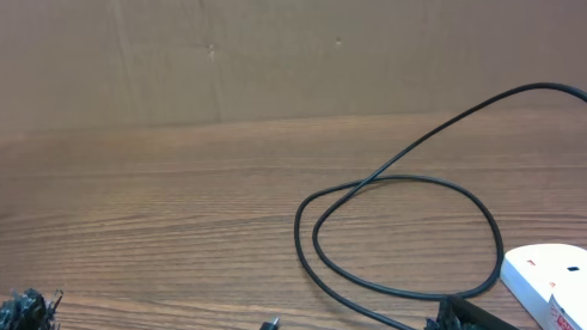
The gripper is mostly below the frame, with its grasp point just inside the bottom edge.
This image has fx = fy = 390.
Distance the end effector must still advance to draw level with the white adapter? [centimeters] Digits only. 12.3
Check whether the white adapter lies right of the TCP. Answer yes or no. yes
